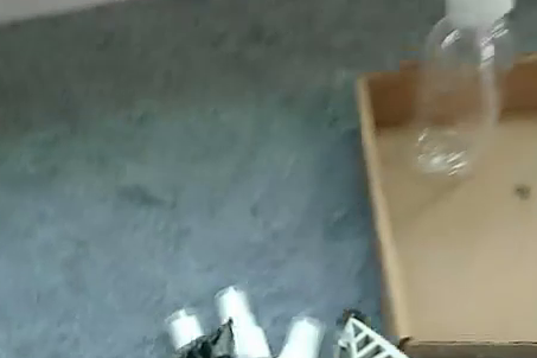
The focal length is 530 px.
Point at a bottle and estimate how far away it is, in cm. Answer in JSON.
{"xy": [470, 45], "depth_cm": 22.5}
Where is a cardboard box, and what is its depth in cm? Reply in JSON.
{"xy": [504, 259], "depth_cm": 27.5}
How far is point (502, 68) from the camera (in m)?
0.235
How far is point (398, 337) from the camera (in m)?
0.227
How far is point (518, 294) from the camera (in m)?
0.266
